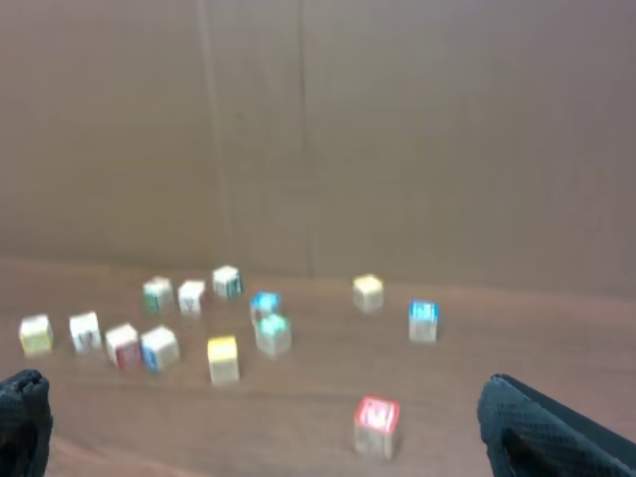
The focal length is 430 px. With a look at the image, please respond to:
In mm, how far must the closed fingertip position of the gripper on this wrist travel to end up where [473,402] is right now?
367

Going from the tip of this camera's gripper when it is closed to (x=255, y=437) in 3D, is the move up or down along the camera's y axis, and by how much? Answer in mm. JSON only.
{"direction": "down", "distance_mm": 138}

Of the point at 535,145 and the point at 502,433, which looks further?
the point at 535,145

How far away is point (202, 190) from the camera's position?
676 mm

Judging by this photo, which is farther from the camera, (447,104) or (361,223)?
(361,223)

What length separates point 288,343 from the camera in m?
0.493

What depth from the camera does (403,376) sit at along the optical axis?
1.456 feet

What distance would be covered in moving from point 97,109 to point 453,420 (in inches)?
26.69

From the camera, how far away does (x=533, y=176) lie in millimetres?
564

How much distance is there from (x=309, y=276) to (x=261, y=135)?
0.229 m

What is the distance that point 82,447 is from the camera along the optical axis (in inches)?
14.01

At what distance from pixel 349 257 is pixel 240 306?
0.593ft

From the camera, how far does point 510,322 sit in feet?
1.760

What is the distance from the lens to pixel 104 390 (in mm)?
426

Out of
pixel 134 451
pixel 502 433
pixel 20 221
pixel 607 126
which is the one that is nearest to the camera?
pixel 502 433

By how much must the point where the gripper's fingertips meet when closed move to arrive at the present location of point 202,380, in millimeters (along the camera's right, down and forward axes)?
(-112, 115, 347)

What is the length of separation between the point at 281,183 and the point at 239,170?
0.069 m

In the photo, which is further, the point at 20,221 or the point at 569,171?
the point at 20,221

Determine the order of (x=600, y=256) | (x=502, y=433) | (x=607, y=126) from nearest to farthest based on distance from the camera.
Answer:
(x=502, y=433) → (x=607, y=126) → (x=600, y=256)

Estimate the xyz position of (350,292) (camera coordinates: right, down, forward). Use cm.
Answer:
(4.5, 7.7, 62.6)

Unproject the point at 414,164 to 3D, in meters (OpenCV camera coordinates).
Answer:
(0.127, -0.099, 0.590)

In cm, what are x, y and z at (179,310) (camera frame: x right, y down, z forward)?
(-19.4, 10.1, 58.5)

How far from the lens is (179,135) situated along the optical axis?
653 millimetres

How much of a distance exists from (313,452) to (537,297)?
391mm

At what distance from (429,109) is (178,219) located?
0.427 meters

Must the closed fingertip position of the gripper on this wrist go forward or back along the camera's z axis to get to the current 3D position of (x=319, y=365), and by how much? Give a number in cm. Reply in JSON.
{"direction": "forward", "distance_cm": 37.0}

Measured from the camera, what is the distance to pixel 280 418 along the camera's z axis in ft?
1.280
